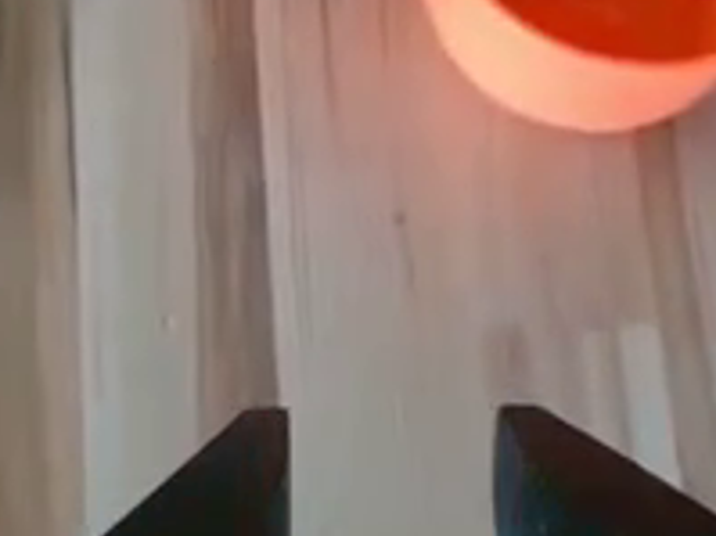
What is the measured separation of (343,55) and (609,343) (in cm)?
9.2

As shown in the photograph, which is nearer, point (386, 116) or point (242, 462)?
point (242, 462)

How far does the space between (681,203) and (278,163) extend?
9.5 centimetres

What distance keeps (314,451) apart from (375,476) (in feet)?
0.048

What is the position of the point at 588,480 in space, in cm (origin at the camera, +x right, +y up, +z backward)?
(1.7, -1.6, -8.9)

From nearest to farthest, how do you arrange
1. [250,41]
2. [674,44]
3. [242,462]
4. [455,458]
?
[242,462] < [674,44] < [455,458] < [250,41]

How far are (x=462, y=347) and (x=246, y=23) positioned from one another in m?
0.094

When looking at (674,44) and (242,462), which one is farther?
(674,44)

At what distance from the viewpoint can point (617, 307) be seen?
0.890ft

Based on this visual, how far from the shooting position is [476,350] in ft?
0.876

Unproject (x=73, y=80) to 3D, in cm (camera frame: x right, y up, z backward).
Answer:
(-6.8, 4.5, -27.6)

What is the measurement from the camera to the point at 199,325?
264 mm

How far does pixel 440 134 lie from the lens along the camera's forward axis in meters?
0.279

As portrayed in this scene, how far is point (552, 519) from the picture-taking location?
3.48 inches

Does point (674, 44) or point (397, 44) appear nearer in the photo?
point (674, 44)

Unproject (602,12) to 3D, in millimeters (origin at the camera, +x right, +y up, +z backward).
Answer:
(51, 53, -246)

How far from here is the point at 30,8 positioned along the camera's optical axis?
280 millimetres

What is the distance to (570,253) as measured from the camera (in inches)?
10.78

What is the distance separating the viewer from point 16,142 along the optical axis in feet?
0.891

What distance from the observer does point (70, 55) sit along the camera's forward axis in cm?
27.8

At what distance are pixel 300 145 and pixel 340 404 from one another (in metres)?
0.062

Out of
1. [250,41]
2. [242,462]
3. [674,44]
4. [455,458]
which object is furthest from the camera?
[250,41]
